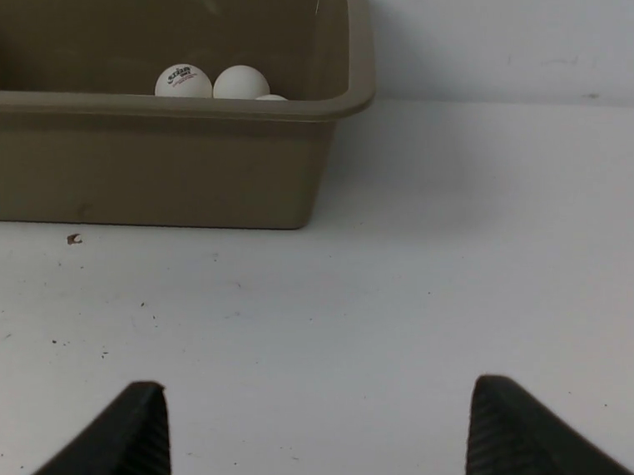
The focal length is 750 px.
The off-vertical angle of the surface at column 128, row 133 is 17 degrees.
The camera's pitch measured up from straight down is 56 degrees.
